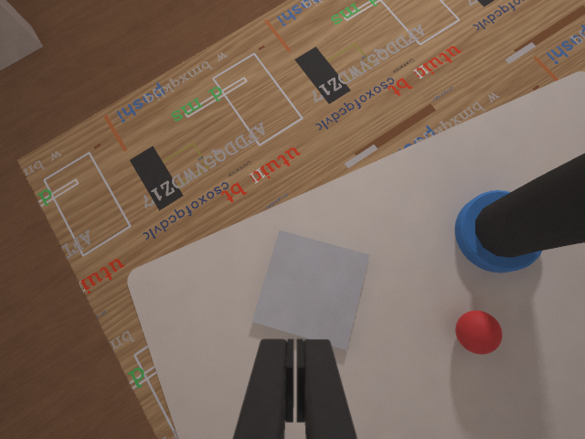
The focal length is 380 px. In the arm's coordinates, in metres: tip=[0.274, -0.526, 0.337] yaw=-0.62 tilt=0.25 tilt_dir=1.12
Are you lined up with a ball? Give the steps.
Ball: pixel (478, 332)
Where the gripper would land: (306, 328)
Error right in the picture ≈ 0.167 m
Error up in the picture ≈ -0.001 m
Picture right, in the arm's axes = (cos(yaw), sin(yaw)) = (cos(-0.62), sin(-0.62)) = (0.814, -0.581)
Picture up, in the arm's axes = (-sin(yaw), cos(yaw)) = (0.581, 0.814)
Move = error right · picture right + error up · picture up = 0.167 · (0.814, -0.581) + (-0.001) · (0.581, 0.814) = (0.135, -0.098) m
Goal = tip + move = (0.274, -0.526) + (0.135, -0.098) = (0.409, -0.624) m
Distance to move = √(0.135² + (-0.098)²) = 0.167 m
Lined up (within 0.02 m)? 0.167 ≥ 0.02, so no
